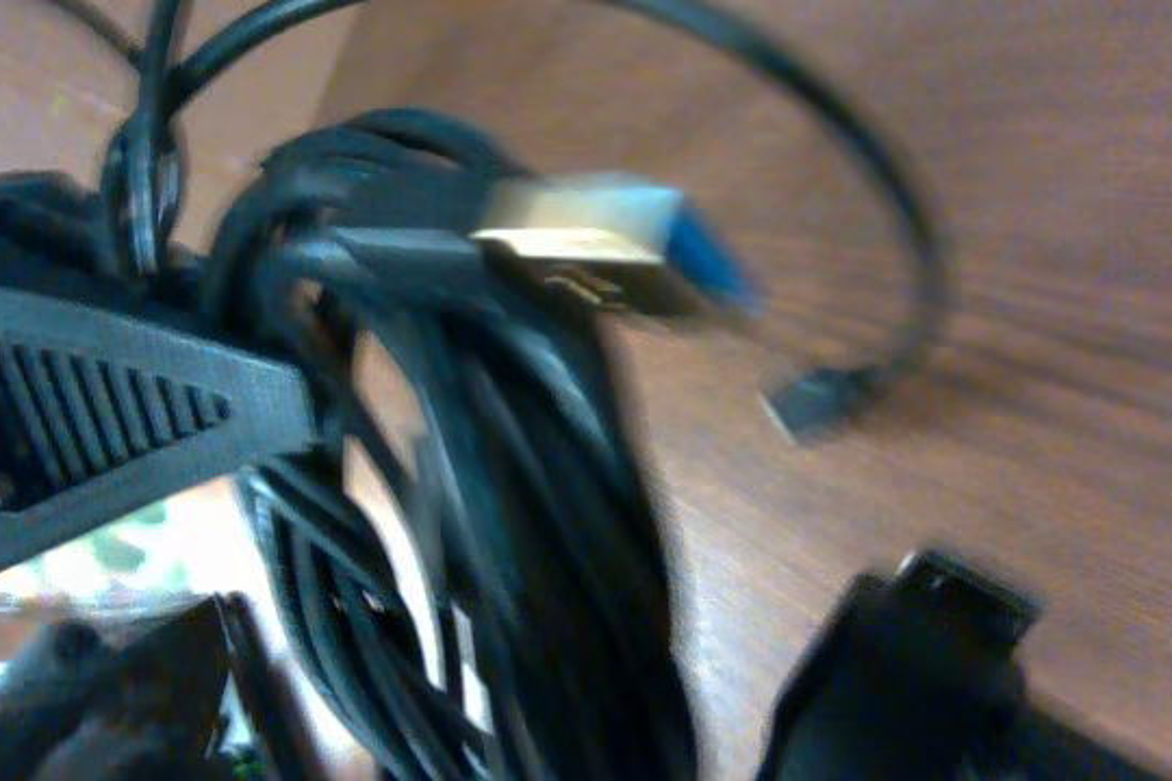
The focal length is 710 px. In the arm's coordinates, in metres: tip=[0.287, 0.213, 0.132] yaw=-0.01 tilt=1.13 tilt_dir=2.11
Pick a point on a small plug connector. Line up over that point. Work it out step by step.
Small plug connector: at (821, 400)
Spot straight below the gripper: (954, 684)
Error right in the picture ≈ -0.021 m
Error up in the picture ≈ 0.088 m
Picture right, in the arm's axes = (cos(yaw), sin(yaw)) = (cos(-0.01), sin(-0.01)) = (1.000, -0.010)
Picture up, in the arm's axes = (-sin(yaw), cos(yaw)) = (0.010, 1.000)
Move = error right × picture right + error up × picture up = -0.021 × (1.000, -0.010) + 0.088 × (0.010, 1.000) = (-0.020, 0.088) m
New position = tip + move = (0.287, 0.213) + (-0.020, 0.088) = (0.267, 0.301) m
Distance to move = √((-0.020)² + 0.088²) = 0.090 m
Lined up before the move (within 0.02 m)? 0.090 ≥ 0.02, so no
